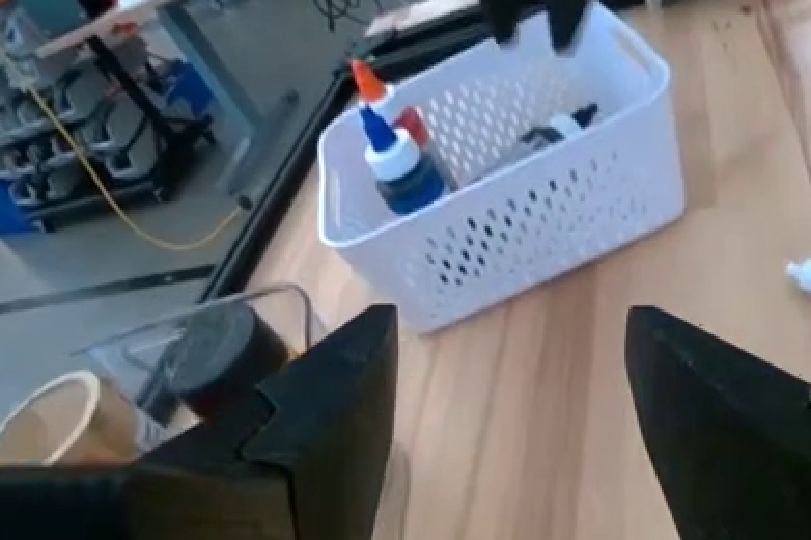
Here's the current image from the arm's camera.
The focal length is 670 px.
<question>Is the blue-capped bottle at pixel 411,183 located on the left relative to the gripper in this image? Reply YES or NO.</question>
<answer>YES.</answer>
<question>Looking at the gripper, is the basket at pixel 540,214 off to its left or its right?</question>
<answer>Right.</answer>
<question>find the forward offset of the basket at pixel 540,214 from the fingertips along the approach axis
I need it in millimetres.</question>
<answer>231 millimetres.</answer>
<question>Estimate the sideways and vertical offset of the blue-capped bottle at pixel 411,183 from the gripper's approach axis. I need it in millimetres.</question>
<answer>Left by 34 millimetres / down by 47 millimetres.</answer>
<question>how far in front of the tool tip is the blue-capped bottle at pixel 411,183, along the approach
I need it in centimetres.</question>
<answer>24.8 centimetres.</answer>
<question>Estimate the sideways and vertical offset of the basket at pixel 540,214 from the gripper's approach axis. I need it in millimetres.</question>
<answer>Right by 33 millimetres / down by 58 millimetres.</answer>
